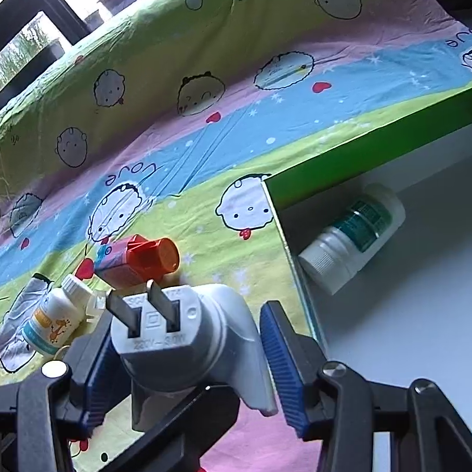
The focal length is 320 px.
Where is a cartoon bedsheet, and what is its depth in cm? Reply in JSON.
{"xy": [298, 41], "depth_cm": 43.9}
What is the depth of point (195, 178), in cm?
39.1
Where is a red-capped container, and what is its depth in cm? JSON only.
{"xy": [131, 261], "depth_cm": 29.1}
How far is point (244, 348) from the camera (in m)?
0.10
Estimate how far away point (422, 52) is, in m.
0.30
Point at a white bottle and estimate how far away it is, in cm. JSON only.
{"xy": [341, 250], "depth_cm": 19.1}
